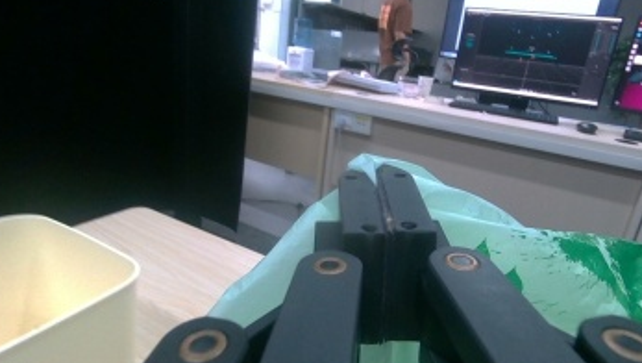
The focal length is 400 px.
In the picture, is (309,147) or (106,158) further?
(309,147)

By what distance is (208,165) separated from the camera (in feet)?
5.551

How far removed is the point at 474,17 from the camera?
5.772 ft

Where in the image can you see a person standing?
(396,17)

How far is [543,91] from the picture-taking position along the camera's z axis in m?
1.672

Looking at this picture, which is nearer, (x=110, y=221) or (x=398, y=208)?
(x=398, y=208)

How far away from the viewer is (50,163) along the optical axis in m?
1.340

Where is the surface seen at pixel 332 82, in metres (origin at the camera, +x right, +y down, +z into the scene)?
(0.056, -0.484, 1.952)

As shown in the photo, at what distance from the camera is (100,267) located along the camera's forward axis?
316 millimetres

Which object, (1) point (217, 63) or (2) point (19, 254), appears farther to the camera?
(1) point (217, 63)

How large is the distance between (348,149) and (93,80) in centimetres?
100.5

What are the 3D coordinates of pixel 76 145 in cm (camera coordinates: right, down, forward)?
(-83.0, -12.3, 138.7)

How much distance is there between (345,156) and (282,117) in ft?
1.227

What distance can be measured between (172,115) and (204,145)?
0.169 metres

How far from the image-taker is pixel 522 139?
1.390 metres

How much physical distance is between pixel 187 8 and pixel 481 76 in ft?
4.186

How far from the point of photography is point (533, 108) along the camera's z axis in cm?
179.7

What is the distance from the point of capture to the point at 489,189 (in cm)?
152.3
